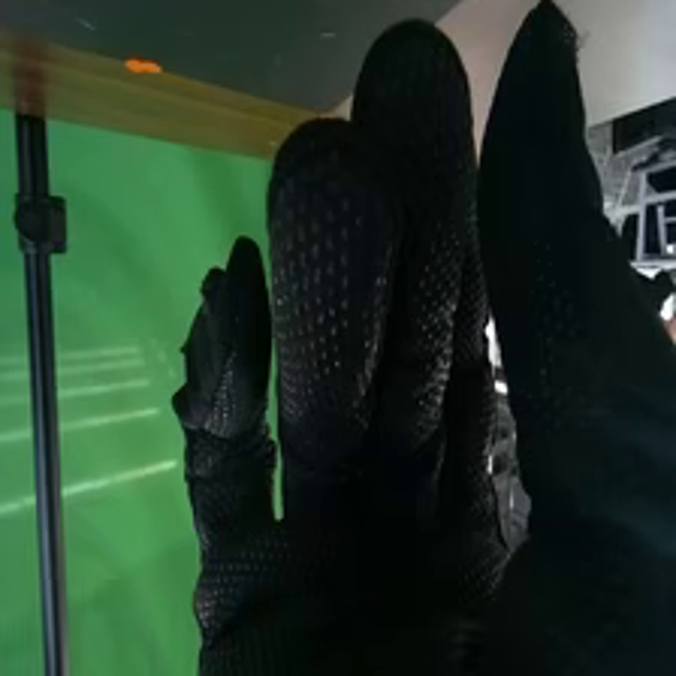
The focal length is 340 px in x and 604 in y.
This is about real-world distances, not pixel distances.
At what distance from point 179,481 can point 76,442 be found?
0.983 feet

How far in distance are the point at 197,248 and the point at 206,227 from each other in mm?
50

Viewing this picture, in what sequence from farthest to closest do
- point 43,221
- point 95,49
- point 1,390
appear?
point 1,390, point 43,221, point 95,49

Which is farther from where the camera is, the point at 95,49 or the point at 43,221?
the point at 43,221

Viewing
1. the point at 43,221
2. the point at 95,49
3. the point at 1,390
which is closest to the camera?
the point at 95,49

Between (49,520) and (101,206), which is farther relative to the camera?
(101,206)

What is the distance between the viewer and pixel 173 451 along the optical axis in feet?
3.752

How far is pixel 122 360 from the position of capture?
41.61 inches

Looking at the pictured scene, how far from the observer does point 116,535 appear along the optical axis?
1095 mm

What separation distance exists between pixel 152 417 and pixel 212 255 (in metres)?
0.358

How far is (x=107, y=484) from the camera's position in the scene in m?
1.069

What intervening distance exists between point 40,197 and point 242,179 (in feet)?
2.955

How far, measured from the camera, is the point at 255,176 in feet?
3.960

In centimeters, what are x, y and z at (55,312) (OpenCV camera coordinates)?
(-82.1, -3.8, 97.1)

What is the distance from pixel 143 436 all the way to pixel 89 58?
3.367 feet

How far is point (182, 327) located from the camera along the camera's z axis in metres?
1.126

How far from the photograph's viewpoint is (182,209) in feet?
3.603

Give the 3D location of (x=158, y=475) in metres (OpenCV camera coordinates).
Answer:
(-0.610, 0.262, 1.131)

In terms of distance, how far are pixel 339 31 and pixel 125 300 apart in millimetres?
1058

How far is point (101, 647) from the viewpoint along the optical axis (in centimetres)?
110.5

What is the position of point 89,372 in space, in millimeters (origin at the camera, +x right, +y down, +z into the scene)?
(-762, 62, 1021)

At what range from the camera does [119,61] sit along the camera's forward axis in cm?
23.8
